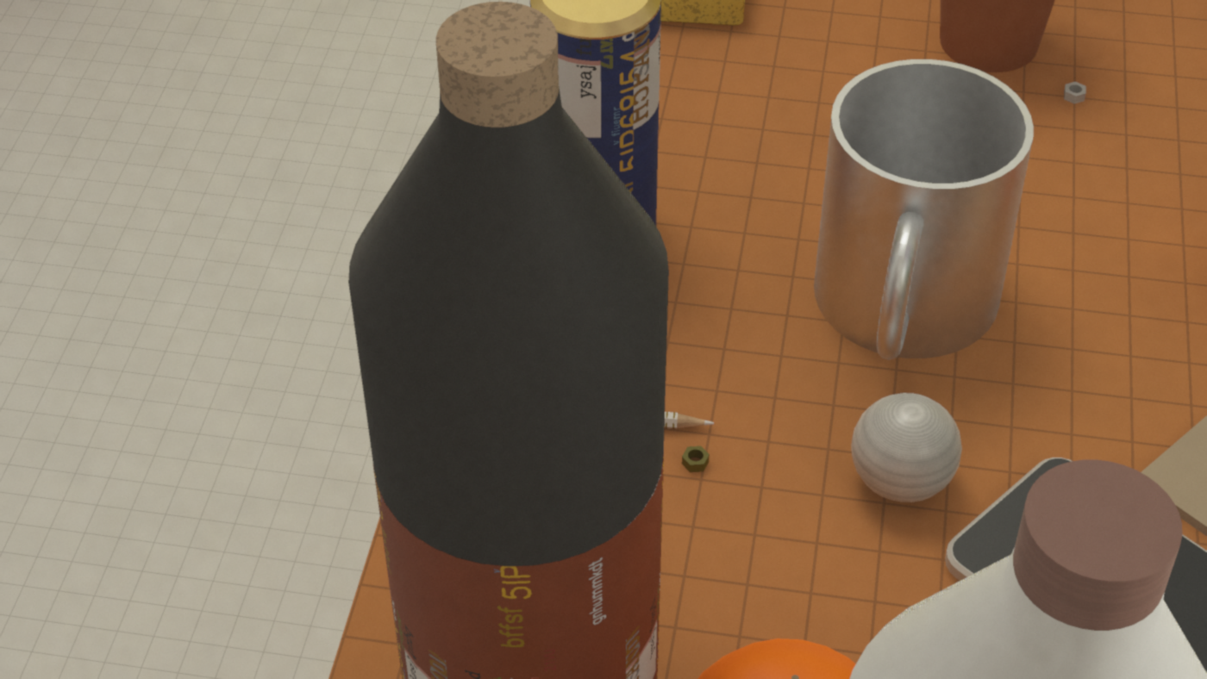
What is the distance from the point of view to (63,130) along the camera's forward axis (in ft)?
6.608

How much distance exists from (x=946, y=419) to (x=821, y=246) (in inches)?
4.37

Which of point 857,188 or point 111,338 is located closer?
point 857,188

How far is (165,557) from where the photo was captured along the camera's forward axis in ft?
5.367

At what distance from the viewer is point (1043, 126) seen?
94.2cm

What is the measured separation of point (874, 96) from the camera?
82.7 cm

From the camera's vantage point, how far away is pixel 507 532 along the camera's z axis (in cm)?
55.7

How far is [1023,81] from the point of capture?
96.5cm

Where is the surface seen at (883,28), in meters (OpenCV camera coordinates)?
(0.141, -0.157, 0.994)

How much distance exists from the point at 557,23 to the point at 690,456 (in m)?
0.181

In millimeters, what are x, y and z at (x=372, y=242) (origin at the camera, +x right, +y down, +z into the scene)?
(-62, -26, 529)

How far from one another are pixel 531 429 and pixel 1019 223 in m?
0.430

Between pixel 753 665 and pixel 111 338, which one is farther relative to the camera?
pixel 111 338

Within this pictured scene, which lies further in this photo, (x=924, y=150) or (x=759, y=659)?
(x=924, y=150)

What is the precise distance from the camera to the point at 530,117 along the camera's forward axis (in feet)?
1.602

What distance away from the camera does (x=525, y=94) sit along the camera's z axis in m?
0.482

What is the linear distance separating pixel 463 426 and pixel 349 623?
0.240 meters
